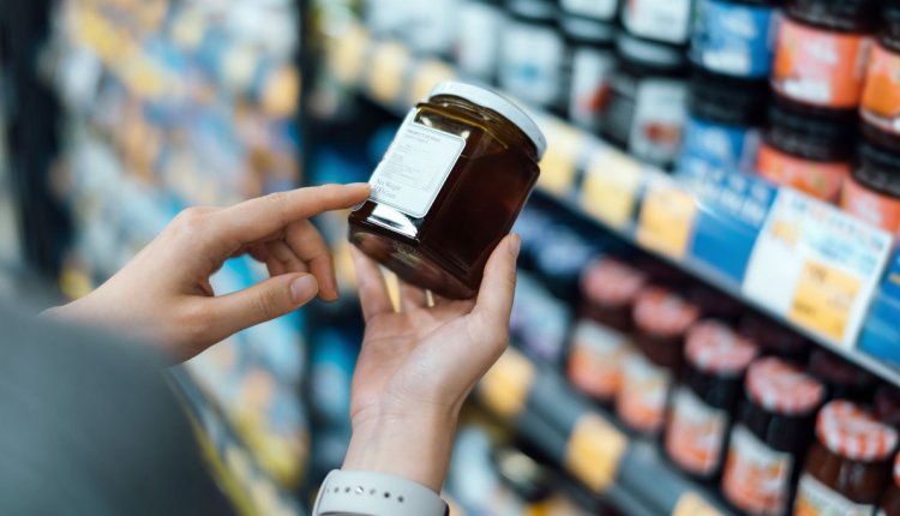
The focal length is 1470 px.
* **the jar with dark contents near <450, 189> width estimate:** 3.1 in
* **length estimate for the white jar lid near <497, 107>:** 2.7 in
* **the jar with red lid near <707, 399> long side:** 4.0 in
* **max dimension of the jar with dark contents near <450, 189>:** 4.4 in
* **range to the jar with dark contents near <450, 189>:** 30.9 in
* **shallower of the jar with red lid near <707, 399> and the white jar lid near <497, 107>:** The white jar lid
